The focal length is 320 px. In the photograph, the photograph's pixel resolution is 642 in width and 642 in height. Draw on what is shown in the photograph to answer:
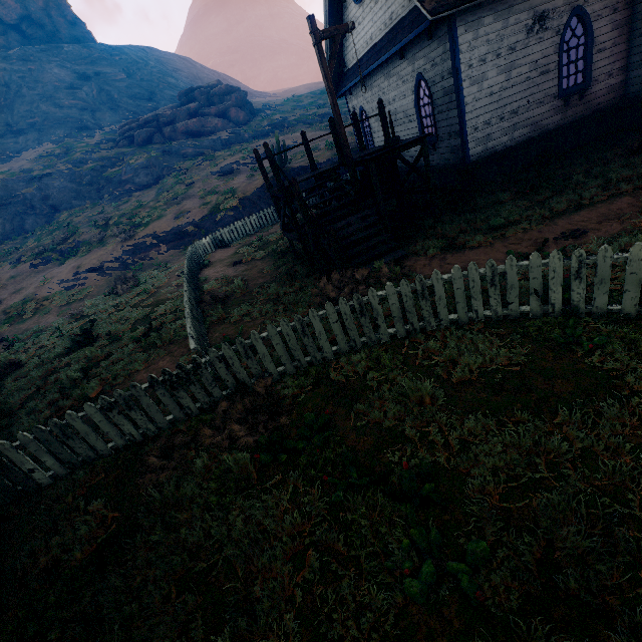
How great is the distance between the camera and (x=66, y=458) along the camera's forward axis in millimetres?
5105

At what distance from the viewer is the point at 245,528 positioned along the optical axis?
317 cm

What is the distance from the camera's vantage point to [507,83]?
9945 millimetres

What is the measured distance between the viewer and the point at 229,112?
42250 mm

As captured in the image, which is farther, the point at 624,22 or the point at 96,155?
the point at 96,155

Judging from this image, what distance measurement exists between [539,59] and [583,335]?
1055 centimetres

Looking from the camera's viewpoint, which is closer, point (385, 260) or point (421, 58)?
point (385, 260)

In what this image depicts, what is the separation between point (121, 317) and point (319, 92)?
58.2 meters

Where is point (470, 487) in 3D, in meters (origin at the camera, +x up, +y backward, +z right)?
(-1.53, -2.96, 1.38)

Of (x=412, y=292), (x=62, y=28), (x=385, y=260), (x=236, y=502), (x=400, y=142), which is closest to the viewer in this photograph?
(x=236, y=502)

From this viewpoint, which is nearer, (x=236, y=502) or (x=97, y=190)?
(x=236, y=502)

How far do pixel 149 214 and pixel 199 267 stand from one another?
46.8ft

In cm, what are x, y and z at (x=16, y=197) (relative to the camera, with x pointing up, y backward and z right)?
(1341, -3475, -3296)

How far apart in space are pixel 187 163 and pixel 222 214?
18087 mm

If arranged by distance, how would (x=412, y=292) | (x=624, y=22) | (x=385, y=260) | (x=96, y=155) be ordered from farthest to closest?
(x=96, y=155)
(x=624, y=22)
(x=385, y=260)
(x=412, y=292)

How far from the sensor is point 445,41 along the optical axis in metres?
9.39

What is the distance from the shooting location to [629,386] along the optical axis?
334 centimetres

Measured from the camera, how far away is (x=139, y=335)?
947 centimetres

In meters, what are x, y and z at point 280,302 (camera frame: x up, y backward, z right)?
(0.49, -8.48, -1.07)

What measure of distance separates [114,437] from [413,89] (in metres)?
14.0

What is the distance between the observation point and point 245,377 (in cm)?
539

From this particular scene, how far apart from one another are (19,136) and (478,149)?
63554 mm

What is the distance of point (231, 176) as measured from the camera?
2773 cm
